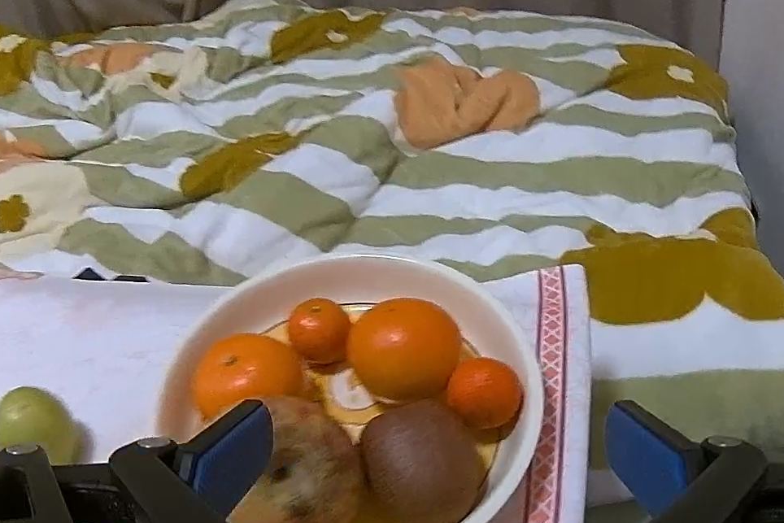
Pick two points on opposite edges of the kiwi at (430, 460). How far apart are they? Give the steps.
Actual size ≈ 4.9 cm
Edges: (377, 497), (470, 434)
Size in the image = √((470 - 377)² + (497 - 434)²) = 112 px
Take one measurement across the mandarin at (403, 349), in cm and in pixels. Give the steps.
Actual size ≈ 5.8 cm
Edges: (346, 349), (460, 349)
Size in the image = 460 - 346 = 114 px
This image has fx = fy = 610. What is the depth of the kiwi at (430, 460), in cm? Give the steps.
Distance from the camera = focal length × actual size / size in the image = 610 × 4.9 / 112 = 26.7 cm
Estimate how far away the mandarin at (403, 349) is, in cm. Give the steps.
Distance from the camera = focal length × actual size / size in the image = 610 × 5.8 / 114 = 31.0 cm
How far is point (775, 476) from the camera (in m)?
0.082
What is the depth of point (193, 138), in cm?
87.2
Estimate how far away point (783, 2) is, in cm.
81.6
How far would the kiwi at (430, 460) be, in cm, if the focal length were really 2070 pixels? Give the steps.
Distance from the camera = focal length × actual size / size in the image = 2070 × 4.9 / 112 = 90.6 cm
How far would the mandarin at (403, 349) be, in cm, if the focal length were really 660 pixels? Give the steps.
Distance from the camera = focal length × actual size / size in the image = 660 × 5.8 / 114 = 33.6 cm
